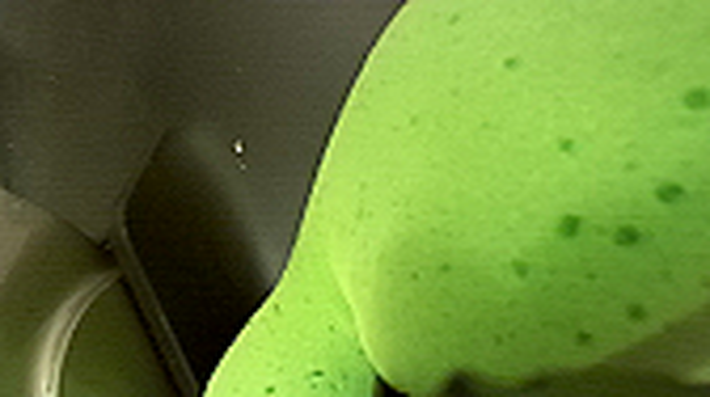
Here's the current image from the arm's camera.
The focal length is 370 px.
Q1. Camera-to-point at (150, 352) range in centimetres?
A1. Approximately 15.9 cm

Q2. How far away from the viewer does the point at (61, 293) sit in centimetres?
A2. Approximately 14.5 cm

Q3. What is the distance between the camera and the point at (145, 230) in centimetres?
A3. Approximately 16.5 cm

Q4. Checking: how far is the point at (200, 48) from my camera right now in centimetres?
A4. Approximately 19.6 cm

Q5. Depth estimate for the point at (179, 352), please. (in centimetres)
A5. Approximately 15.9 cm

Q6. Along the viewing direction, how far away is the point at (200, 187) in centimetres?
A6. Approximately 18.6 cm

